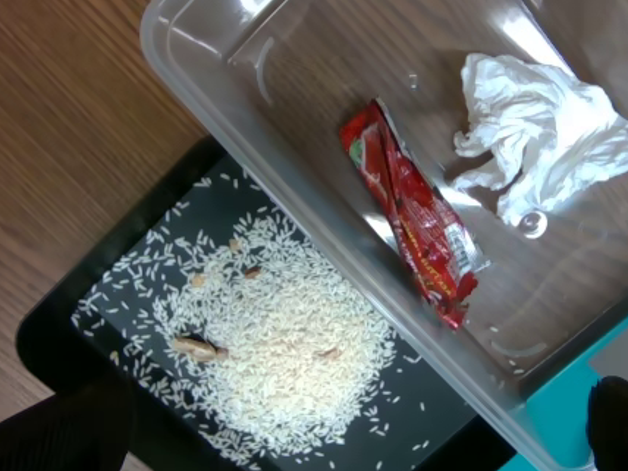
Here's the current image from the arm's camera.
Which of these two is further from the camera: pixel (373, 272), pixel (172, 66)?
Pixel (373, 272).
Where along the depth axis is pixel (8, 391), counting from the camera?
34.1cm.
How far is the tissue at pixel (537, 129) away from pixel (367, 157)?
9.3cm.
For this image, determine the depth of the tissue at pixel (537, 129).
23.2cm.
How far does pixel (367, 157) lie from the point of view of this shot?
27.4cm.
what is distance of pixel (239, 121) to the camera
23.5cm.
